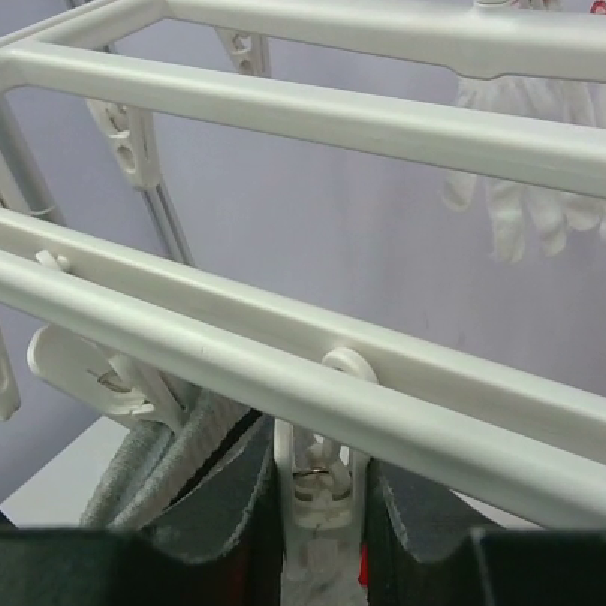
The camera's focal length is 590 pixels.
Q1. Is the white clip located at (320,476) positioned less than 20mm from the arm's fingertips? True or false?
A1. false

